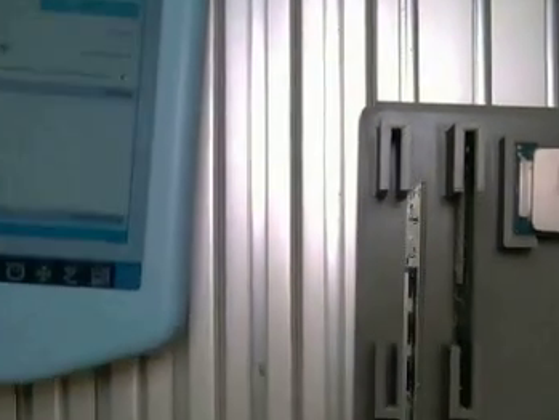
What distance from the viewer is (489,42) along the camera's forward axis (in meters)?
0.339

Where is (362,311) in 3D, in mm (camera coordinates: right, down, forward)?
(43, 52, 320)

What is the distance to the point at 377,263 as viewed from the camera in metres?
0.322

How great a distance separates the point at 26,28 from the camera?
0.324 meters

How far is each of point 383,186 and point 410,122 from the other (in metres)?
0.041

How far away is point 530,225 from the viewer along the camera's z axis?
12.04 inches

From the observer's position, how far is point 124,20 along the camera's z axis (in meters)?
0.322

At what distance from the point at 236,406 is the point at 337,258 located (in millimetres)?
93

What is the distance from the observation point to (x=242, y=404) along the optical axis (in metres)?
0.326

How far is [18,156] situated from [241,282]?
0.121 m

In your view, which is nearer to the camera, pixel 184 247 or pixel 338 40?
pixel 184 247

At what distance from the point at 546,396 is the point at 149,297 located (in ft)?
0.675

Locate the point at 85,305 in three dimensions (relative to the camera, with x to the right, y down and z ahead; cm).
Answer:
(-8.8, 4.4, 29.9)

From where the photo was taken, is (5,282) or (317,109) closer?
(5,282)

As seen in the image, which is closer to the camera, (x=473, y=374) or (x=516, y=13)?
(x=473, y=374)

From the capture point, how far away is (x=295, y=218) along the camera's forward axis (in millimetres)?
336

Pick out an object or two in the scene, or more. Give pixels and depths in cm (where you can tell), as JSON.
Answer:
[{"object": "ram", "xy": [414, 303]}, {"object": "grey parts tray", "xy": [556, 348], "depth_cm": 30.8}, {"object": "teach pendant", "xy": [8, 122], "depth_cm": 31.9}]

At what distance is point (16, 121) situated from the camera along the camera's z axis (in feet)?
1.047
